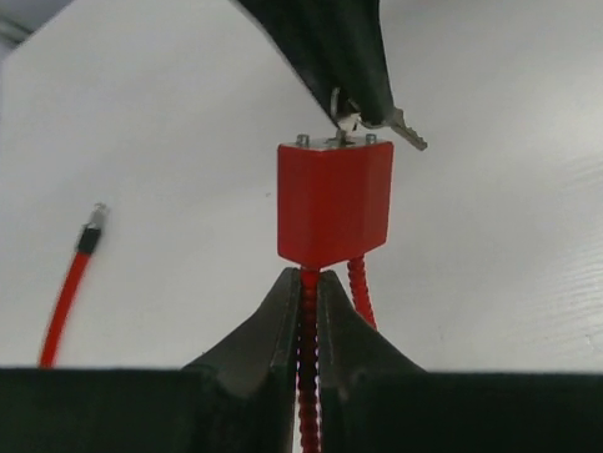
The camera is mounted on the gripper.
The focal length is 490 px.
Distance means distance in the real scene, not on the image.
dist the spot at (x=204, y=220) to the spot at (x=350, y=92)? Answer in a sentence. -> The distance of the spot at (x=204, y=220) from the spot at (x=350, y=92) is about 29.2 centimeters.
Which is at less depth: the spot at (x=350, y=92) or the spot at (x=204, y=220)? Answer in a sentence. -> Between the spot at (x=350, y=92) and the spot at (x=204, y=220), the one that comes first in depth is the spot at (x=350, y=92).
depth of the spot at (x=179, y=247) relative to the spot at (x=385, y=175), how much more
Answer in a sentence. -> Seen from the camera, the spot at (x=179, y=247) lies further off than the spot at (x=385, y=175) by about 27.1 centimeters.
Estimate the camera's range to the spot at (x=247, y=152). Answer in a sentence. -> In this image, the depth of the spot at (x=247, y=152) is roughly 38.5 centimeters.
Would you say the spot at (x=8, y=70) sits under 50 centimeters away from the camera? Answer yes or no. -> No.
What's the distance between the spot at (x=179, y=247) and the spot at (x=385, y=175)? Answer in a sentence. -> The segment joining the spot at (x=179, y=247) and the spot at (x=385, y=175) has a length of 30.0 centimeters.
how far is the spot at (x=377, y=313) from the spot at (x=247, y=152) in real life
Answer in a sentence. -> The segment joining the spot at (x=247, y=152) and the spot at (x=377, y=313) has a length of 16.8 centimeters.
